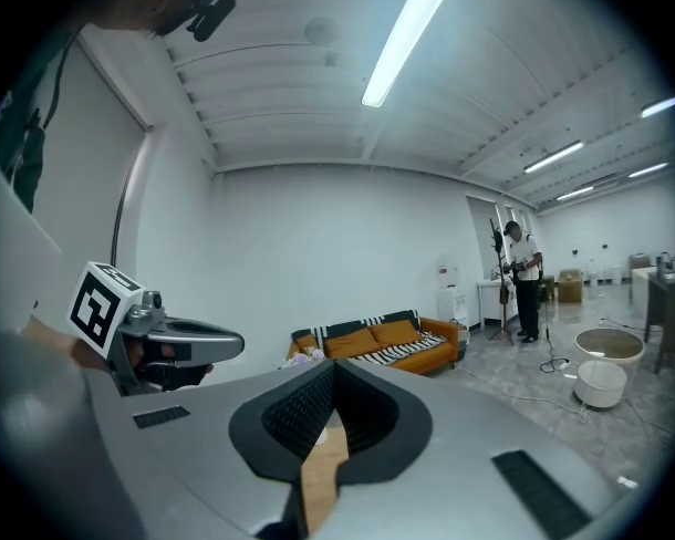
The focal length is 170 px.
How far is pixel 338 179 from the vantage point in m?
2.087

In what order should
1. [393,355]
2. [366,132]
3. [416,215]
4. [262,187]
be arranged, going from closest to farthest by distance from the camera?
1. [393,355]
2. [366,132]
3. [262,187]
4. [416,215]

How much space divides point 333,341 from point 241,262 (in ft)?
4.416

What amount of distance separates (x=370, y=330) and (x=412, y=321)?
58.6 centimetres

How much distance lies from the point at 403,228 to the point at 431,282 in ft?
2.773

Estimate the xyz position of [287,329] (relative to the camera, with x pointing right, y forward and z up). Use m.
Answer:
(-0.566, 1.775, -0.662)

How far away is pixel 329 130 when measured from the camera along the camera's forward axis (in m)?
1.650

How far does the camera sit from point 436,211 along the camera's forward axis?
2.332 m

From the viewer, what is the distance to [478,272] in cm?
238.4

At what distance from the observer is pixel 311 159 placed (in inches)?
75.42

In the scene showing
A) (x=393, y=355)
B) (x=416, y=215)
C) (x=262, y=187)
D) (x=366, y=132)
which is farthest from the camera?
(x=416, y=215)

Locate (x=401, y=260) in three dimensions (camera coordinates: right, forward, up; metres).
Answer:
(0.828, 2.111, 0.126)

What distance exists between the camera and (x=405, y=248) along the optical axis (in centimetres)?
214.5

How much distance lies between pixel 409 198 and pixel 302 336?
234.9 centimetres

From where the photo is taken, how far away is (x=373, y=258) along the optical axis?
6.715 ft

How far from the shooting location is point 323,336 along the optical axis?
1.759 metres

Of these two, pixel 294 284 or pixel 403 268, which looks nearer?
pixel 294 284

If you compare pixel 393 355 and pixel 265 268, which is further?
pixel 265 268

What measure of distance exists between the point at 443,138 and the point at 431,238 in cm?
143.6

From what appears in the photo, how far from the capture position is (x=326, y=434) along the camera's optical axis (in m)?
0.555

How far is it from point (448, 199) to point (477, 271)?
1.312 metres

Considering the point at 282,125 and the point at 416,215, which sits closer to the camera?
the point at 282,125

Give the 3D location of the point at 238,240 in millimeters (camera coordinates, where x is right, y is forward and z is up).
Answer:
(-1144, 1773, 349)
